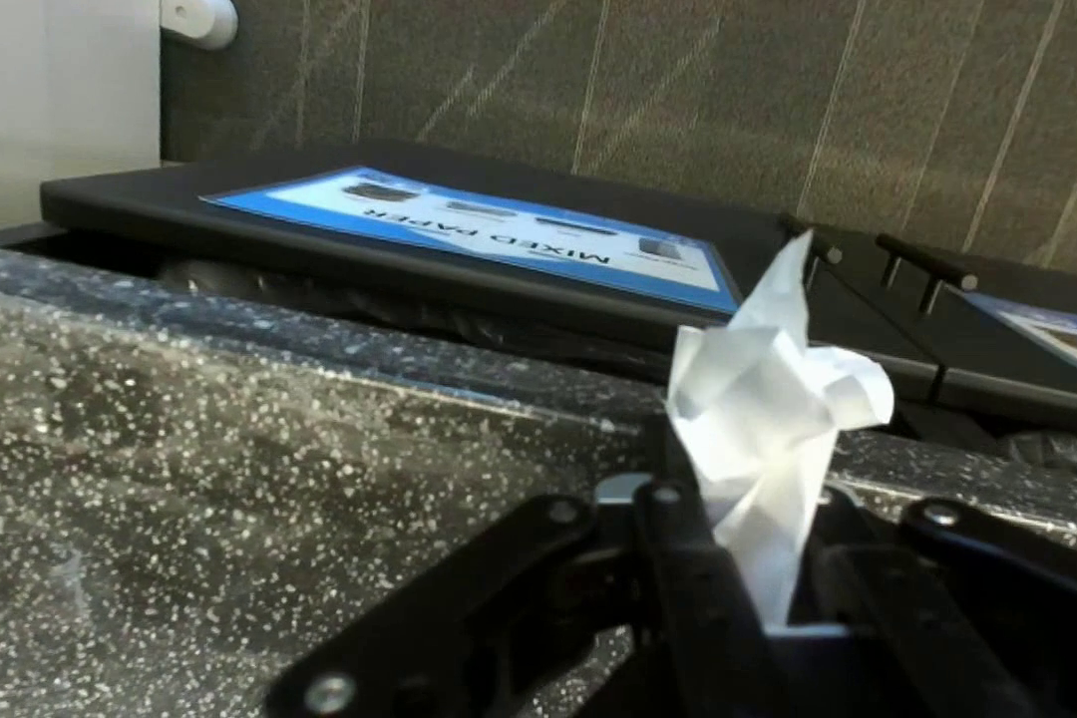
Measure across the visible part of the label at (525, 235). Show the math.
Actual span ≈ 28.4 cm
Edges: (281, 184), (725, 277)
Span in the image = √((725 − 281)² + (277 − 184)²) = 454 px
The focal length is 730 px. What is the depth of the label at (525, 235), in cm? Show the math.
Distance from the camera = focal length × actual span / span in the image = 730 × 28.4 / 454 = 45.7 cm
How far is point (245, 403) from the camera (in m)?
0.191
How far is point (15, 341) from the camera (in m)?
0.191
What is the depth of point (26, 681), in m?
0.230
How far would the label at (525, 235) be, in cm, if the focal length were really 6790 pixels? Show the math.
Distance from the camera = focal length × actual span / span in the image = 6790 × 28.4 / 454 = 424.7 cm
